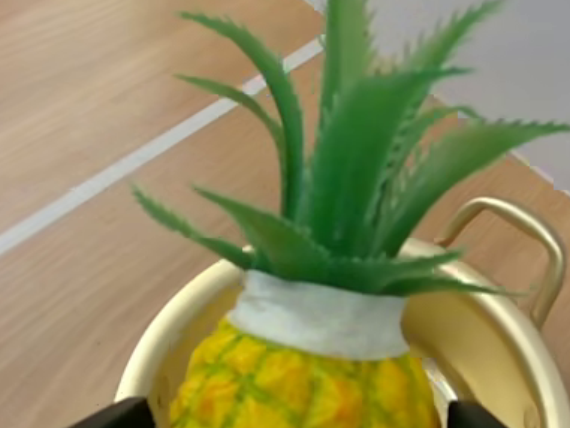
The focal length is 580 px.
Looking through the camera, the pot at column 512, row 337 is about 21 centimetres away.
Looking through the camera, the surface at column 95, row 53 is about 43 centimetres away.
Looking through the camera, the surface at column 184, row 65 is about 41 centimetres away.
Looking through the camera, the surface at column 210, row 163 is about 36 centimetres away.
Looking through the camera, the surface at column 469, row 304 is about 22 centimetres away.
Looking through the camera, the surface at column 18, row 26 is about 45 centimetres away.
